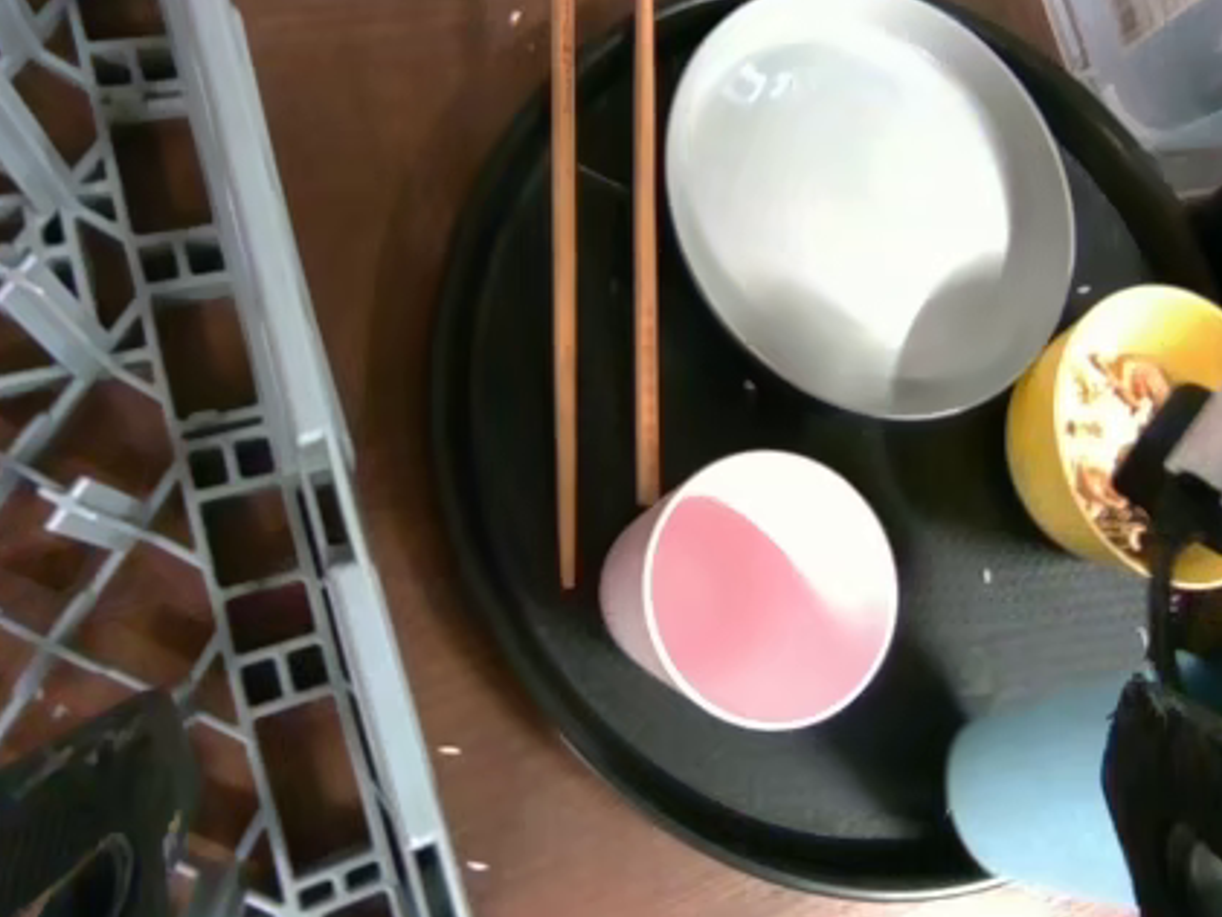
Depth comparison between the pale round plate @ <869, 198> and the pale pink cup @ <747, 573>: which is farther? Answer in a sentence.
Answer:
Of the pale round plate @ <869, 198> and the pale pink cup @ <747, 573>, the one with the larger depth is the pale round plate.
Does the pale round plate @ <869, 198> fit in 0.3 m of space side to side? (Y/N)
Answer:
Y.
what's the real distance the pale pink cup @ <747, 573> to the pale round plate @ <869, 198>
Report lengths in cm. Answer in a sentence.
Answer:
Going straight from the pale pink cup @ <747, 573> to the pale round plate @ <869, 198> covers 17.6 cm.
